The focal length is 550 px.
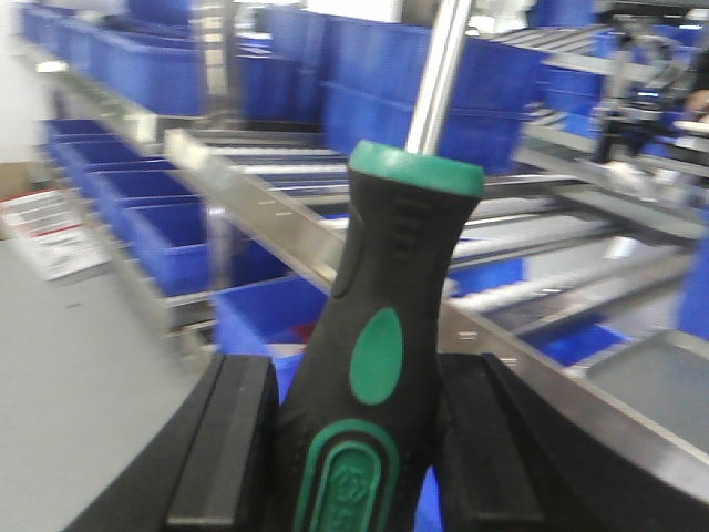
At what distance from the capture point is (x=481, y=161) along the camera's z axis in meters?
1.36

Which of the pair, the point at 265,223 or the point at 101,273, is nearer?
the point at 265,223

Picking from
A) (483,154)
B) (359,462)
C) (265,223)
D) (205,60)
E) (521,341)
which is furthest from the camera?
(483,154)

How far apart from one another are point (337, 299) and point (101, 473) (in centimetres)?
160.5

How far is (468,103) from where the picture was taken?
49.29 inches

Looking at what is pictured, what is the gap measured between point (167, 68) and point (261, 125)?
0.888ft

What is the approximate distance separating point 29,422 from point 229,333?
808 millimetres

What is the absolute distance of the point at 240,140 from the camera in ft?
4.21

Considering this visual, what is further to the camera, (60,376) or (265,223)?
(60,376)

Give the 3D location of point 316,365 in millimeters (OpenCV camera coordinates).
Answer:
(-7, 22, 106)

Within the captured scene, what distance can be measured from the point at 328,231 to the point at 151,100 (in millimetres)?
837

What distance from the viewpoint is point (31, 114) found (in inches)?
108.97

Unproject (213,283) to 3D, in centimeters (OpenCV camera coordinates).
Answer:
(-38.0, 9.4, 149.2)

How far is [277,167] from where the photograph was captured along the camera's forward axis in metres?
1.10

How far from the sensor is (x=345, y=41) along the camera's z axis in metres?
1.31

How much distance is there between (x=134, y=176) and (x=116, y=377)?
0.78m

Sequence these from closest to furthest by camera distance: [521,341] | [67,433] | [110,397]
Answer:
1. [521,341]
2. [67,433]
3. [110,397]

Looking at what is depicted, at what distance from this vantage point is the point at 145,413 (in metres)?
1.66

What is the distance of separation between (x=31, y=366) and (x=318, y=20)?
4.691 feet

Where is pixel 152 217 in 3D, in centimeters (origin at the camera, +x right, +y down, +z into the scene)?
(-66.3, -10.3, 181.9)

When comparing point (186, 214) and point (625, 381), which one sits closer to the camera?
point (625, 381)

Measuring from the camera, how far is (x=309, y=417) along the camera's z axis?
101 mm

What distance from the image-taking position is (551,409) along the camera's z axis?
3.76 inches
